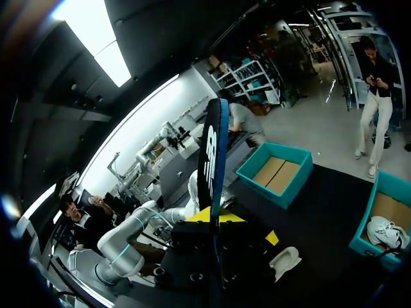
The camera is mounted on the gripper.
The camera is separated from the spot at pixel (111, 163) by 5.3 feet.
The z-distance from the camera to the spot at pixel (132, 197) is 5.9 feet.
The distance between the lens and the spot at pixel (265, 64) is 8.3 feet.
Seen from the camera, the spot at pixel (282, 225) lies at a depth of 1.8 feet.
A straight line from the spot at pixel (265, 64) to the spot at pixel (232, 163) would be 9.0 feet long.
